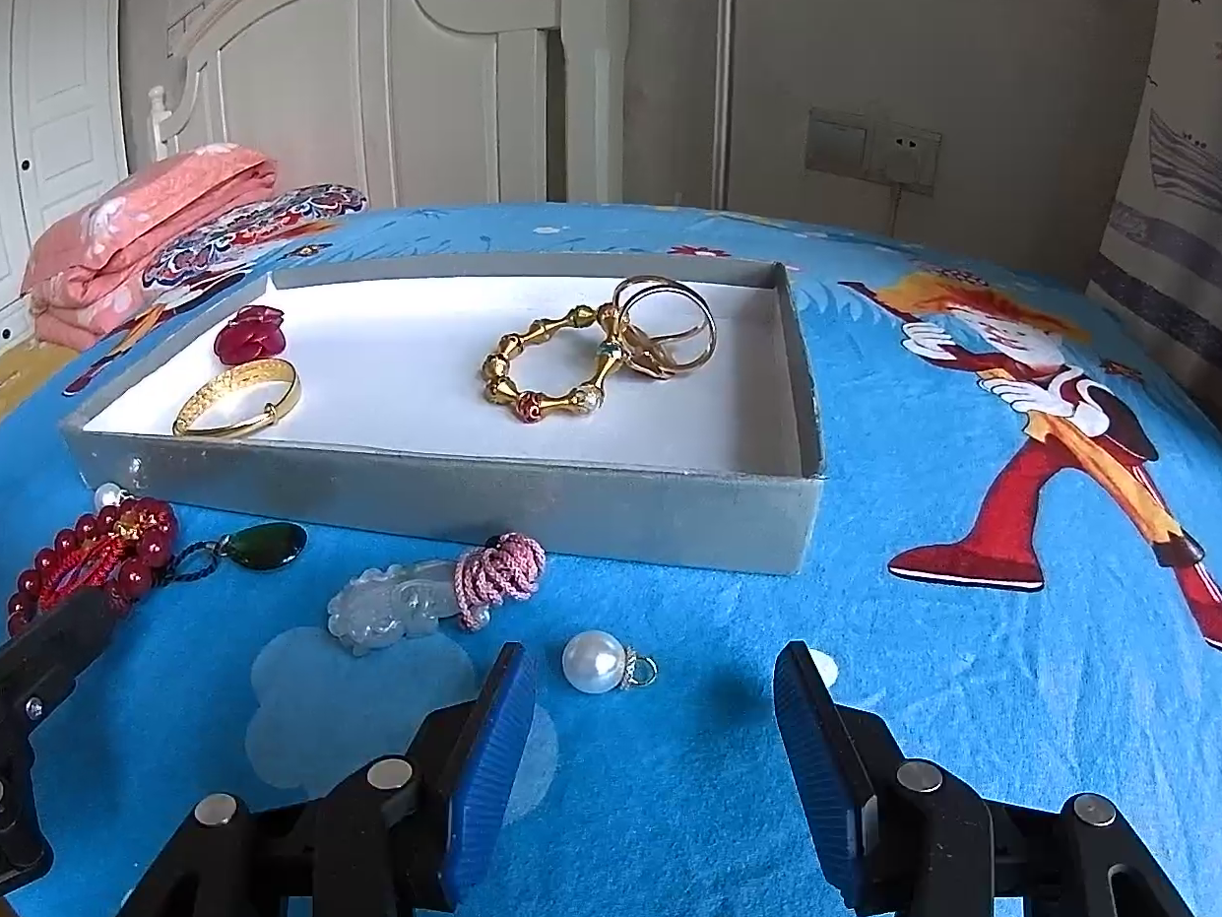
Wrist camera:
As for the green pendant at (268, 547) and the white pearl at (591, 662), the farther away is the green pendant.
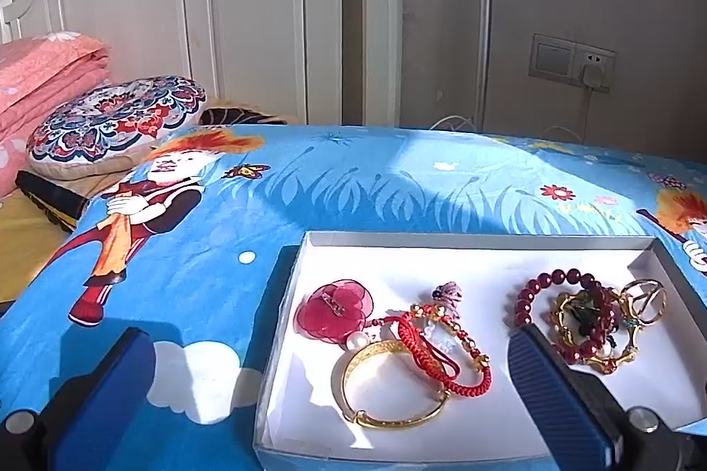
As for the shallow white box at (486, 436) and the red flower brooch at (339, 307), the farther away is the red flower brooch.
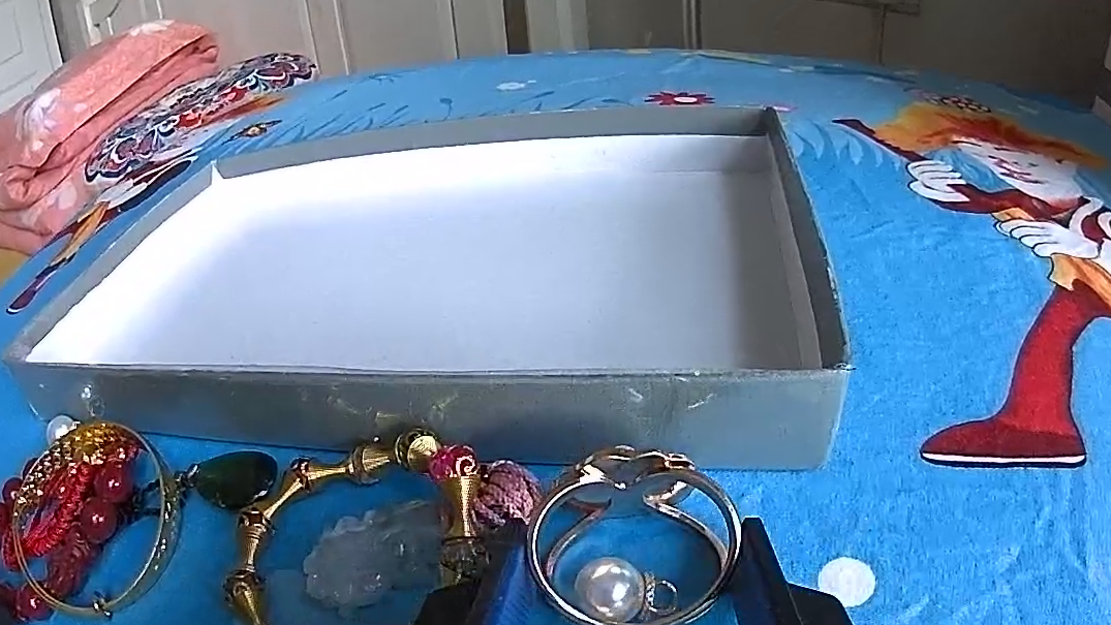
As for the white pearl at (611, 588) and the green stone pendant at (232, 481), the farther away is the green stone pendant.
